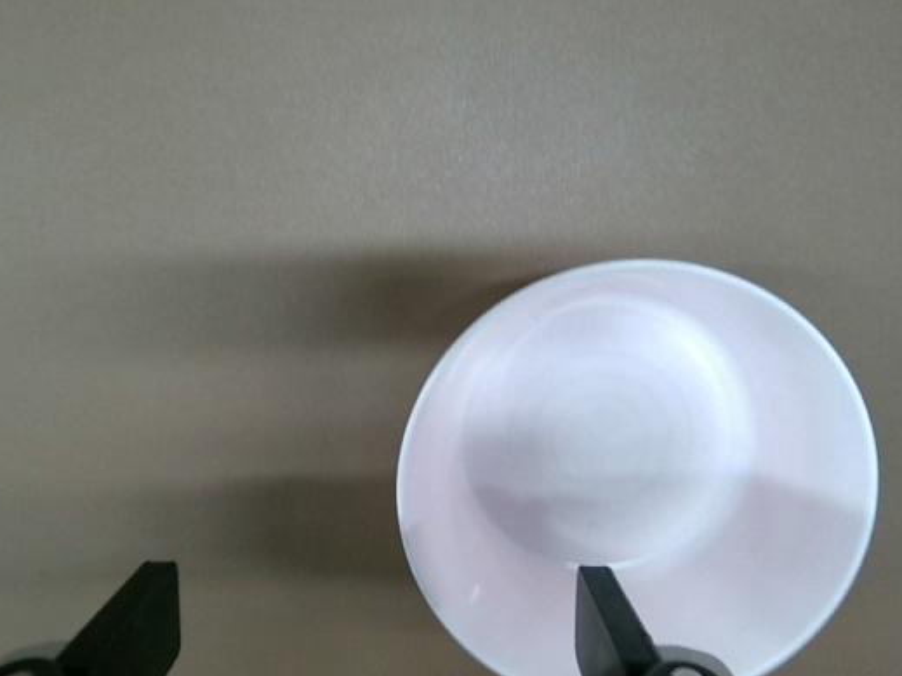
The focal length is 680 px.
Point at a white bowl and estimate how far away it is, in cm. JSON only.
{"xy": [643, 419], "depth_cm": 21.2}
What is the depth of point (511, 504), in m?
0.218
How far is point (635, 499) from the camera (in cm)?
21.6
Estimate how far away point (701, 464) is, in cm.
21.3
